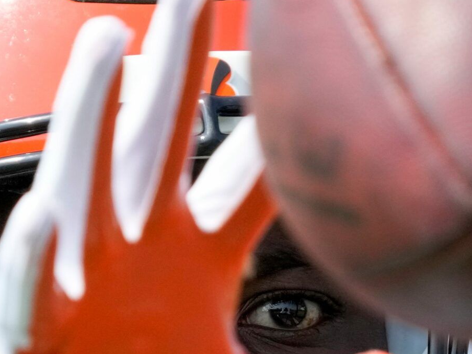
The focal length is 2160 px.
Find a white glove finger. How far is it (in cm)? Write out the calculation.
Pixel: (77, 143)
Edges: (58, 285), (99, 18)
Size in pixels = sqrt((99 - 58)^2 + (285 - 18)^2) = 270 px
Real size: about 7.8 cm
Distance = focal length * real size / size in pixels = 2160 * 7.8 / 270 = 62.4 cm
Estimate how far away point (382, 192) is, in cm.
62.5
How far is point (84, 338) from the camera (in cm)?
63.6
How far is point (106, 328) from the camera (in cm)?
63.9
